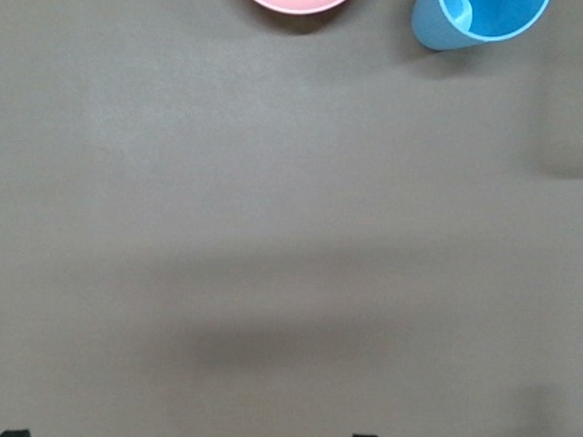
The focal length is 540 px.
Depth reading at the spot at pixel 487,147, in cm? Number only. 53.3
In three-dimensional space, how far apart are the spot at pixel 487,147 and the spot at pixel 4,102, in cm? Number only. 45.4
Distance of the spot at pixel 131,308 from the lens, in cm? Number only. 51.8
Need depth of the spot at pixel 302,387 from the camera. In cm, please. Number only. 54.2
Give me the range from the camera to the spot at pixel 4,102. In cm, please. Number only. 48.7
